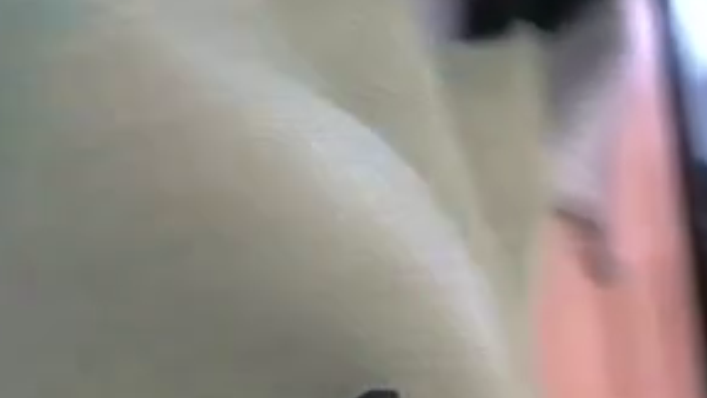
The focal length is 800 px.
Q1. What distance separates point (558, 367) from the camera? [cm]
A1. 26 cm

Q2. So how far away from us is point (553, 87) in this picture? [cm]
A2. 27 cm

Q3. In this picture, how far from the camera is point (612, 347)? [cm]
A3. 29 cm

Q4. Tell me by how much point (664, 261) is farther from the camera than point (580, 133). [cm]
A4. 6 cm

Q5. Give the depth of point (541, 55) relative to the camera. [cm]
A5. 26 cm

